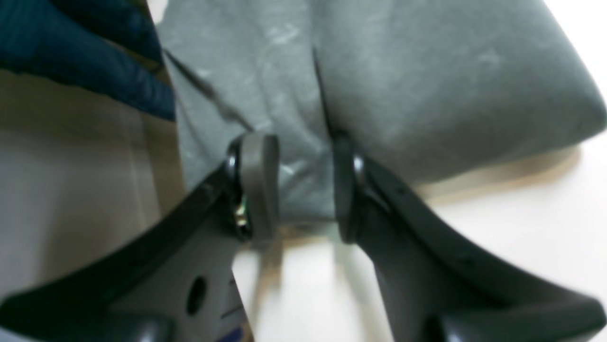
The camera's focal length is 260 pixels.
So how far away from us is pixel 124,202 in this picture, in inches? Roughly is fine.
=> 48 in
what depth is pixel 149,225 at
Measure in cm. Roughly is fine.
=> 129 cm
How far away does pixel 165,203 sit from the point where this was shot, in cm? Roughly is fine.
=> 133 cm
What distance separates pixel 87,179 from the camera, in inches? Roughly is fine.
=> 45 in
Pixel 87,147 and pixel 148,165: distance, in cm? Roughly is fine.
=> 27 cm
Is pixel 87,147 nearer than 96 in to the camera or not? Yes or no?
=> yes
